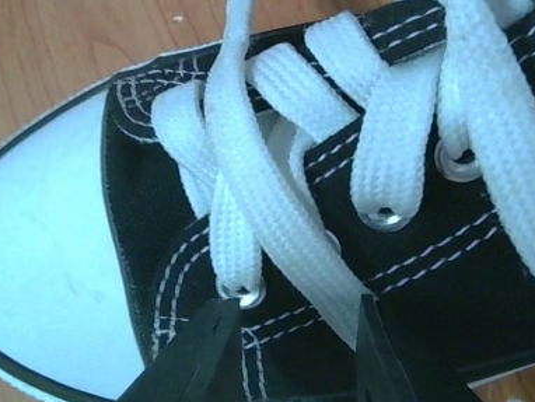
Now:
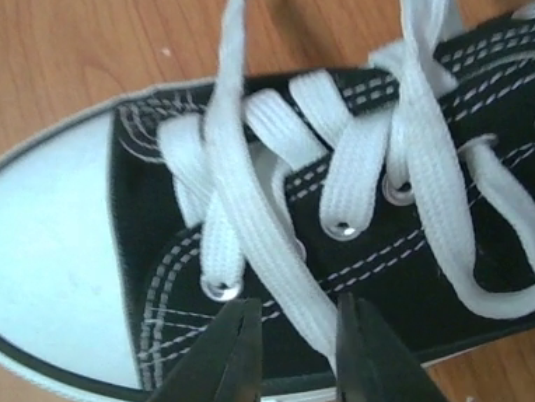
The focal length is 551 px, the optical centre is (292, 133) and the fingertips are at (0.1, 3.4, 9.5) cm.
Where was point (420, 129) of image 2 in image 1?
[481, 73]
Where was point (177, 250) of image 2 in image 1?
[185, 247]
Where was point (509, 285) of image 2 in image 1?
out of view
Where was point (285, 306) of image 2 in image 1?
[323, 312]
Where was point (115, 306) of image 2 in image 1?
[121, 314]
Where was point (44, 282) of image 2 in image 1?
[41, 289]
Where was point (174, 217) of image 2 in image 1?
[181, 208]
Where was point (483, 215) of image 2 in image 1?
out of view
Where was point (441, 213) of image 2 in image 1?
[522, 189]
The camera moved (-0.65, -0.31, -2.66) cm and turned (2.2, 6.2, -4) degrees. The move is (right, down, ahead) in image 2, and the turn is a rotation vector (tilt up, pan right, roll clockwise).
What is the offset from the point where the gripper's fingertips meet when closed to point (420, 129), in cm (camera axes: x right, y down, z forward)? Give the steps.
Match in image 1: (481, 73)
Lens distortion: small
Without the rotation = (481, 73) rotated by (-2.2, -6.2, 4) degrees = (419, 107)
Disparity in y = 107 - 129 = -22 px
Pixels from centre = 107 - 133 = -26 px
Depth = (focal length * move down - pixels from centre * move ahead) / disparity = (551 * (-0.31) - (-26) * (-2.66)) / (-22) = (-170.81 - 69.16) / (-22) = -239.97 / (-22) = 10.9 cm
Right of the camera = (x - centre x) * depth / focal length = (420 - 292) * 10.9 / 551 = 2.5 cm
Down from the camera = (y - centre y) * depth / focal length = (129 - 133) * 10.9 / 551 = -0.1 cm
Offset = (right, down, depth) - fingertips = (2.5, -0.1, 10.9) - (0.1, 3.4, 9.5) = (2.4, -3.5, 1.4) cm
Between the fingers? no
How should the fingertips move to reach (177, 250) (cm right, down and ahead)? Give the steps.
Match in image 1: (185, 247)
Lens distortion: small
Without the rotation = (185, 247) rotated by (-2.2, -6.2, 4) degrees = (112, 263)
Disparity in x = 112 - 177 = -65 px
Pixels from centre = 112 - 292 = -180 px
Depth = (focal length * move right - pixels from centre * move ahead) / disparity = (551 * (-0.65) - (-180) * (-2.66)) / (-65) = (-358.15 - 478.8) / (-65) = -836.95 / (-65) = 12.9 cm
Right of the camera = (x - centre x) * depth / focal length = (177 - 292) * 12.9 / 551 = -2.7 cm
Down from the camera = (y - centre y) * depth / focal length = (250 - 133) * 12.9 / 551 = 2.7 cm
Offset = (right, down, depth) - fingertips = (-2.7, 2.7, 12.9) - (0.1, 3.4, 9.5) = (-2.8, -0.7, 3.4) cm
Between the fingers? no
